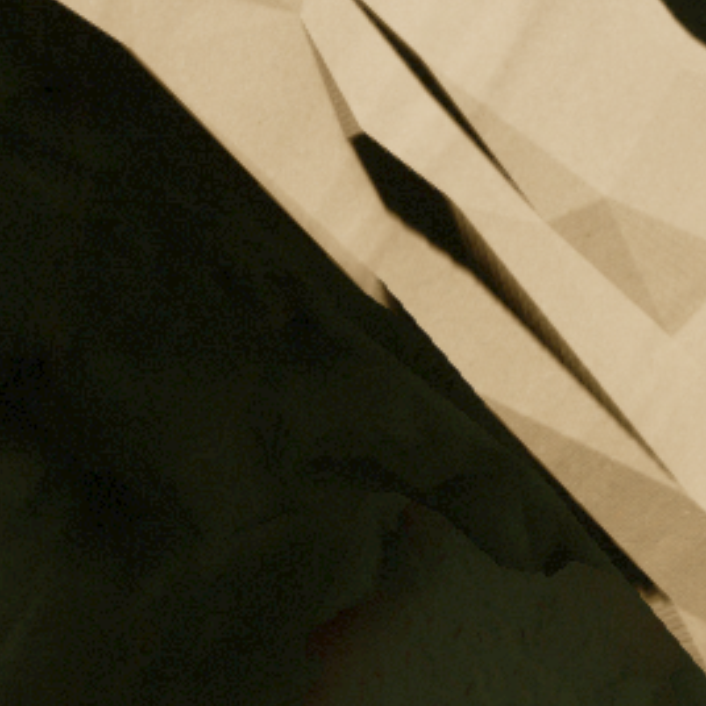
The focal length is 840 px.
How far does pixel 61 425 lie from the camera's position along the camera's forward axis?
1023cm

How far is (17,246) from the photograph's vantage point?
933 cm

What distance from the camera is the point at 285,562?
45.2 feet

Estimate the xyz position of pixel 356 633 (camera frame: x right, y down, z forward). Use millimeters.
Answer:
(-51, 6026, 18398)

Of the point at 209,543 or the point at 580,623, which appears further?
the point at 580,623

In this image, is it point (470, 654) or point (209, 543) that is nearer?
point (209, 543)

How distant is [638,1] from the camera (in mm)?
4909

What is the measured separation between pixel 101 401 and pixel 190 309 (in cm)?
161

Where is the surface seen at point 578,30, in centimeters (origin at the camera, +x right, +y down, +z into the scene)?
(118, -177, 486)

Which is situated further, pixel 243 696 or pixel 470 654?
pixel 470 654

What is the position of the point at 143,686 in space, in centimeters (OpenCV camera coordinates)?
(-305, 476, 1175)

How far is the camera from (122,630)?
1135 centimetres

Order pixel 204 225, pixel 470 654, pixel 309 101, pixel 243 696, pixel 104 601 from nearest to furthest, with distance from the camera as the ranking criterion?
pixel 309 101, pixel 204 225, pixel 104 601, pixel 243 696, pixel 470 654

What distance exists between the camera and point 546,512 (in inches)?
445

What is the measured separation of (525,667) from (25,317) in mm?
14924

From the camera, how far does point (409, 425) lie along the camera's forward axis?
10163mm

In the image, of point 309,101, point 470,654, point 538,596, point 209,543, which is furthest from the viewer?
point 538,596

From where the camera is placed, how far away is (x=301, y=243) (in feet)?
20.6

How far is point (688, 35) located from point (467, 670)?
16.9m

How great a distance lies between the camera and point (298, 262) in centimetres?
647

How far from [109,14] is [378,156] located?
1.96 metres

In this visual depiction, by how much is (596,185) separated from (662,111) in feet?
1.78

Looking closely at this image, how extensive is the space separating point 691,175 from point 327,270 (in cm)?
249
